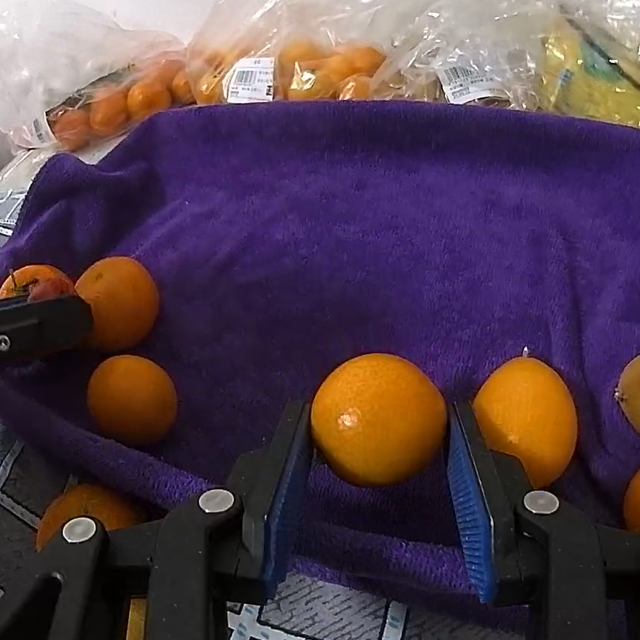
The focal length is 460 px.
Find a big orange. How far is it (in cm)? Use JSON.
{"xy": [376, 414], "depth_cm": 10.4}
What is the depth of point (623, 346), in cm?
14.5
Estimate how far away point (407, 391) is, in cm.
10.8
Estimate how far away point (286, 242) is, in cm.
21.1
